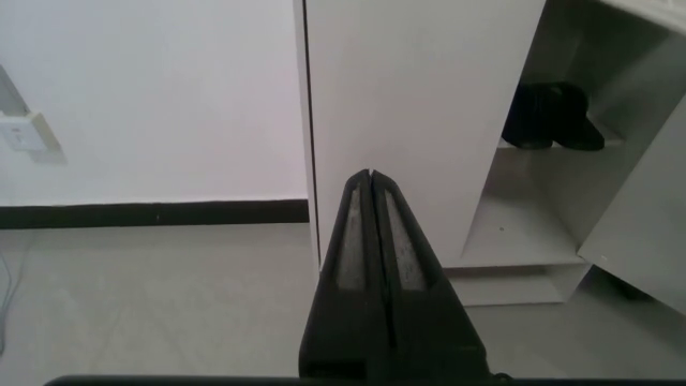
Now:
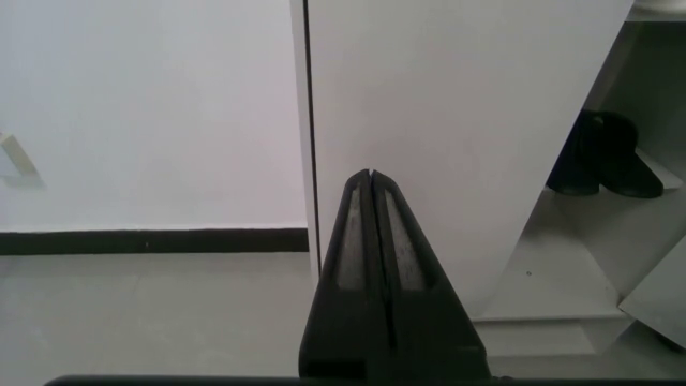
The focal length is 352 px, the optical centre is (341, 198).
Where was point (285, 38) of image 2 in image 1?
[285, 22]
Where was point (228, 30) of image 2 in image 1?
[235, 15]
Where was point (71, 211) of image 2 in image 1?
[89, 186]
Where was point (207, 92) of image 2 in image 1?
[216, 71]
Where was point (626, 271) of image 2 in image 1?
[583, 222]
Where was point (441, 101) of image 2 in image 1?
[411, 59]
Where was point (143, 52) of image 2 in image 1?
[160, 35]
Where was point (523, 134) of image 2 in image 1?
[479, 88]
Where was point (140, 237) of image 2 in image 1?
[153, 209]
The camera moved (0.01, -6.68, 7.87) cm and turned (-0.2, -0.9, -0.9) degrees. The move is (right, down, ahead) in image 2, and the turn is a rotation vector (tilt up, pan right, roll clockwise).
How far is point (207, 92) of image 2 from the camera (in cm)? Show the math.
Match in image 1: (216, 71)
Lens distortion: small
Without the rotation = (216, 71) rotated by (0.2, 0.9, 0.9) degrees = (224, 68)
Shift in y = 68 - 92 = -24 px
Pixels from centre = 68 - 198 = -130 px
Depth = (focal length × move down - pixels from centre × move ahead) / shift = (352 × (-6.68) - (-130) × 7.87) / (-24) = (-2351.36 - (-1023.1)) / (-24) = -1328.26 / (-24) = 55.3 cm
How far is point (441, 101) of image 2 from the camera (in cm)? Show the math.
Match in image 1: (411, 59)
Lens distortion: small
Without the rotation = (411, 59) rotated by (0.2, 0.9, 0.9) degrees = (419, 58)
Shift in y = 58 - 101 = -43 px
Pixels from centre = 58 - 198 = -140 px
Depth = (focal length × move down - pixels from centre × move ahead) / shift = (352 × (-6.68) - (-140) × 7.87) / (-43) = (-2351.36 - (-1101.8)) / (-43) = -1249.56 / (-43) = 29.1 cm
